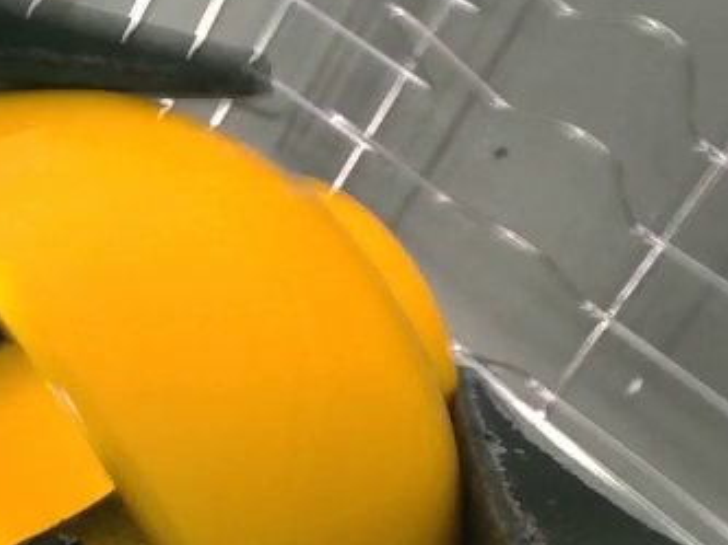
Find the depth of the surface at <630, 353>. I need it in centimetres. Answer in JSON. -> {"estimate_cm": 29.2}
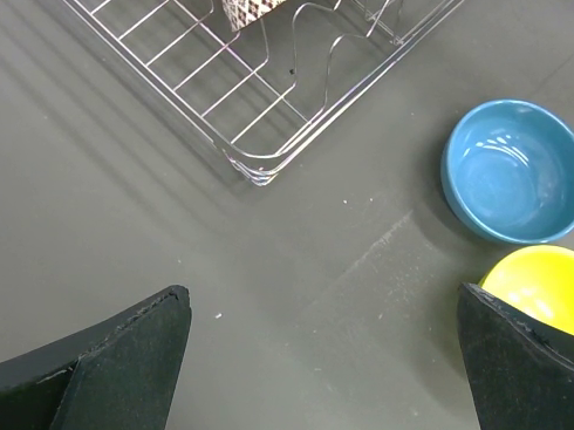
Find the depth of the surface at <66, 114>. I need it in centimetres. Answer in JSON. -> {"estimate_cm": 36.4}
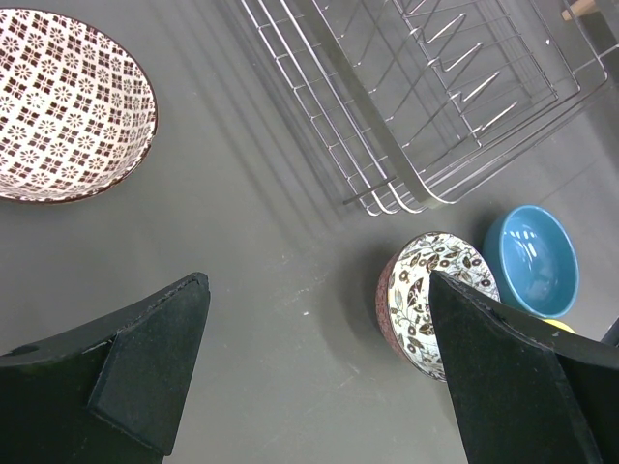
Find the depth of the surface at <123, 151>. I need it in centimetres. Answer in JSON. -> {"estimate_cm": 25.3}
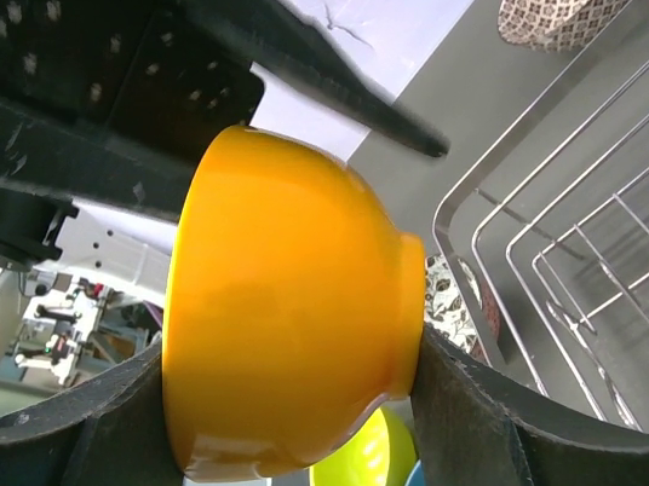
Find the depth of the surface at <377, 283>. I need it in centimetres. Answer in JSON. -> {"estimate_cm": 11.4}
